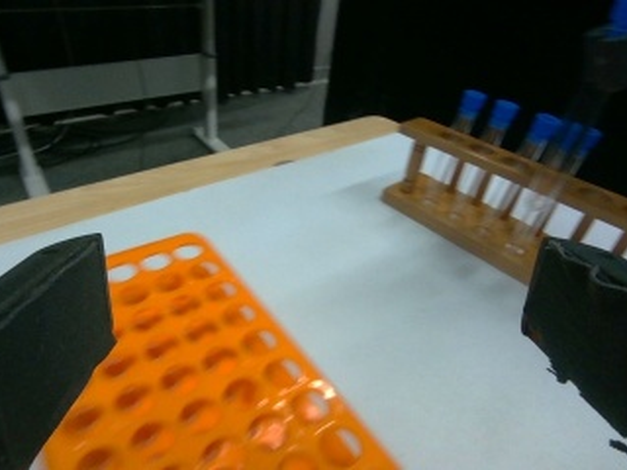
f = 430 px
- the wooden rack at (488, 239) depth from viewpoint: 391mm
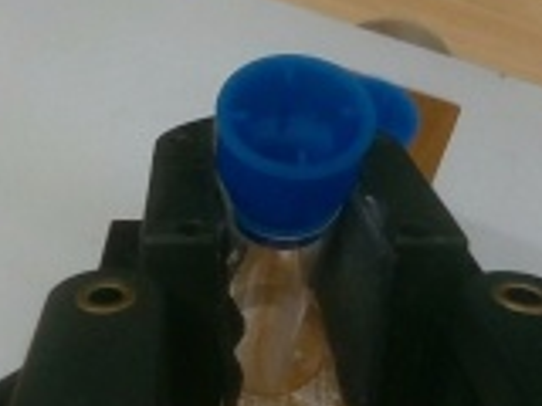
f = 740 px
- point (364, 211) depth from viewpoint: 85mm
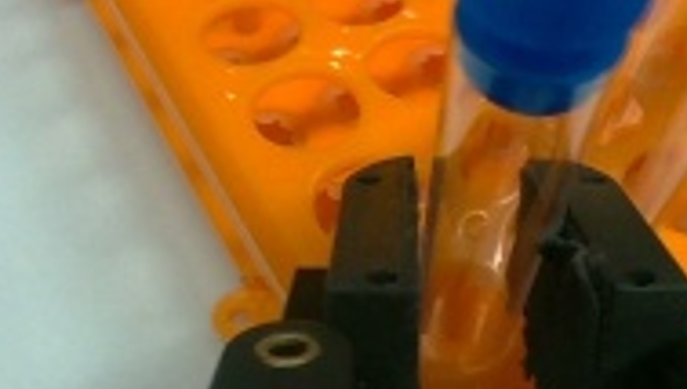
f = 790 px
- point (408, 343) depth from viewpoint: 77mm
